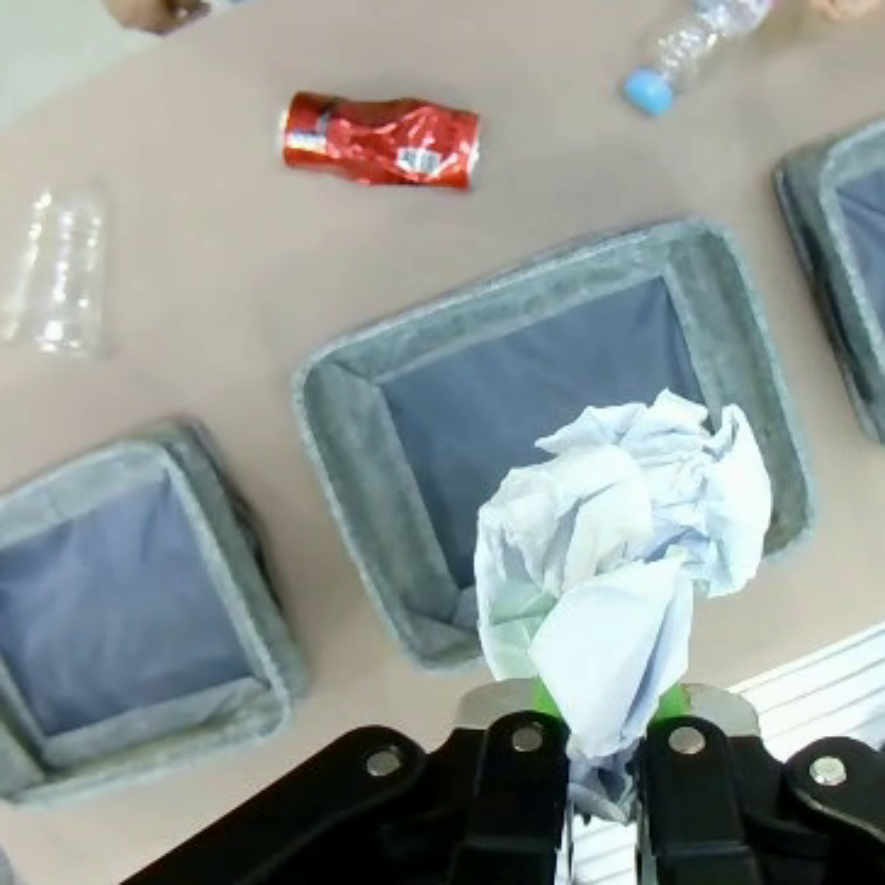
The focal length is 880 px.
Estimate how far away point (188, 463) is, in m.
0.532
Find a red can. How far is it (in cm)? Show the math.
Position in the image: (404, 139)
Opposite edges: (377, 184), (381, 103)
Apparent size = √((381 - 377)² + (184 - 103)²) = 81 px
Real size ≈ 5.2 cm
Depth = focal length × real size / apparent size = 880 × 5.2 / 81 = 56.5 cm
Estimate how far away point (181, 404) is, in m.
0.585
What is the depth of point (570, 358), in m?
0.593
